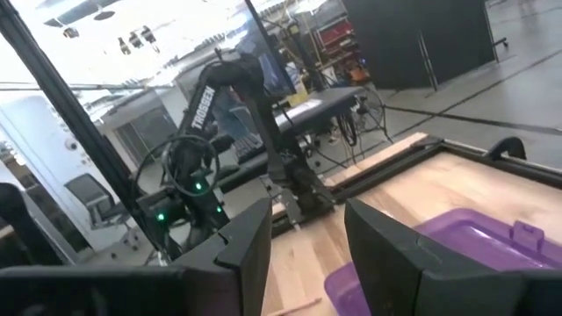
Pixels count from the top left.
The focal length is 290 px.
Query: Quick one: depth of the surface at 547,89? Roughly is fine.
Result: 251cm
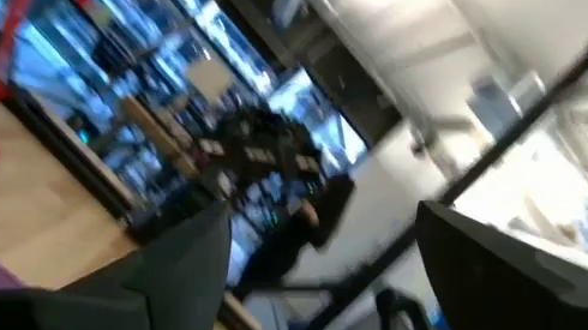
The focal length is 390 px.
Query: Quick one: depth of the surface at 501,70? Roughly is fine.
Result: 324cm
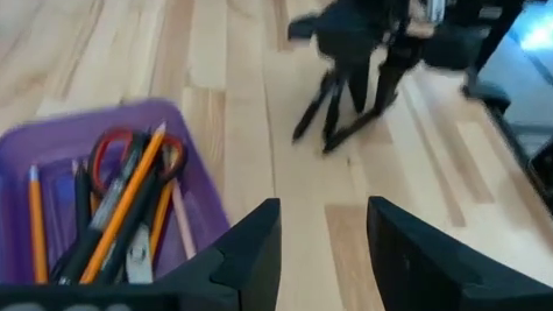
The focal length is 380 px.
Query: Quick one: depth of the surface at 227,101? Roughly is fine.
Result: 41cm
